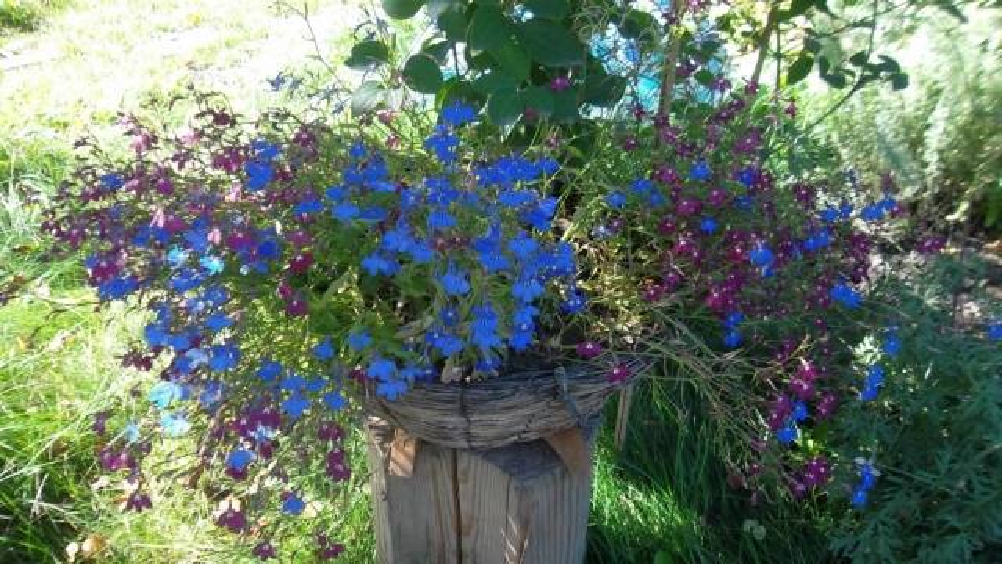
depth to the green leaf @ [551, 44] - 1093 mm
